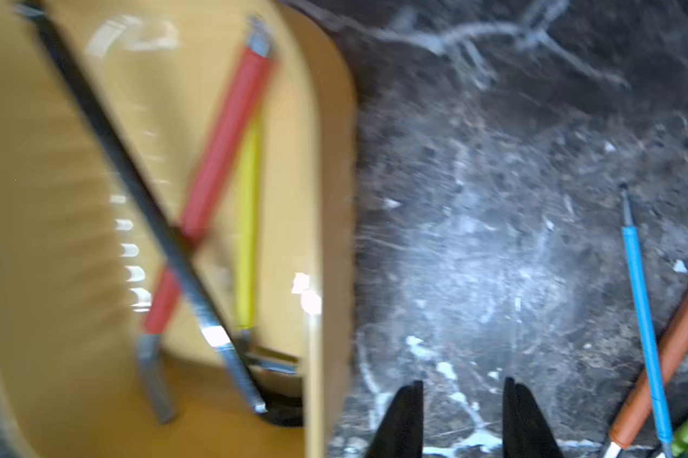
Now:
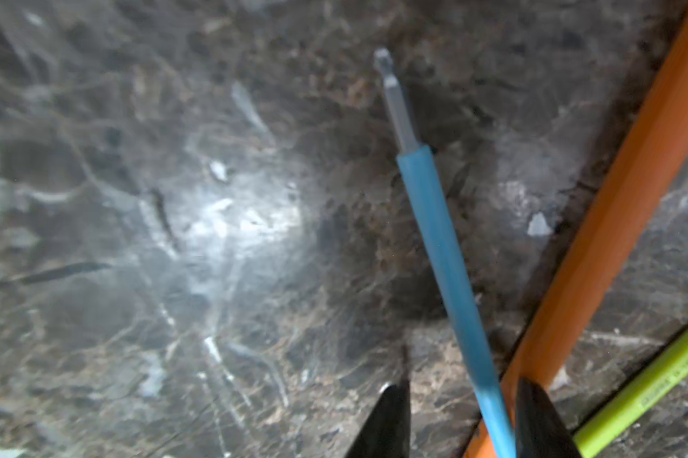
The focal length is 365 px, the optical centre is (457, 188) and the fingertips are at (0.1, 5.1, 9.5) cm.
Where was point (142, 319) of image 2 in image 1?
[497, 283]
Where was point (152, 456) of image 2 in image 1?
[467, 359]
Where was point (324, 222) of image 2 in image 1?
[583, 251]
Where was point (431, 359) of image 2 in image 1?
[614, 333]
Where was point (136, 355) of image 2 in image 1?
[487, 300]
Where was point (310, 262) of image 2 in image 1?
[571, 268]
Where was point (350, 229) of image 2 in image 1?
[592, 255]
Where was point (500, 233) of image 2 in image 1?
[660, 267]
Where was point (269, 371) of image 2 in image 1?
[536, 321]
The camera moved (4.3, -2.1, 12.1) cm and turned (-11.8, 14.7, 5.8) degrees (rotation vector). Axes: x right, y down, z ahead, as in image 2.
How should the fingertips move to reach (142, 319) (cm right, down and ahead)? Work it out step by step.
Same point in image 1: (497, 283)
Lens distortion: small
Without the rotation = (497, 283) rotated by (11.8, -14.7, -5.8) degrees = (408, 206)
Shift in x = 408 - 142 = 266 px
Pixels from centre = 408 - 457 = -49 px
Depth = (focal length · move right - pixels from centre · move ahead) / shift = (365 · 4.3 - (-49) · 12.1) / 266 = (1569.5 - (-592.9)) / 266 = 2162.4 / 266 = 8.1 cm
Right of the camera ≈ -7.0 cm
Down from the camera ≈ 2.7 cm
Offset = (right, down, depth) - fingertips = (-7.0, 2.7, 8.1) - (0.1, 5.1, 9.5) = (-7.1, -2.4, -1.4) cm
Between the fingers? no
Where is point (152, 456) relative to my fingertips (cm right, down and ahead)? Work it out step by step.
Same point in image 1: (467, 359)
Lens distortion: small
Without the rotation = (467, 359) rotated by (11.8, -14.7, -5.8) degrees = (387, 279)
Shift in x = 387 - 152 = 235 px
Pixels from centre = 387 - 457 = -70 px
Depth = (focal length · move right - pixels from centre · move ahead) / shift = (365 · 4.3 - (-70) · 12.1) / 235 = (1569.5 - (-847)) / 235 = 2416.5 / 235 = 10.3 cm
Right of the camera ≈ -8.7 cm
Down from the camera ≈ 7.1 cm
Offset = (right, down, depth) - fingertips = (-8.7, 7.1, 10.3) - (0.1, 5.1, 9.5) = (-8.8, 2.0, 0.8) cm
Between the fingers? no
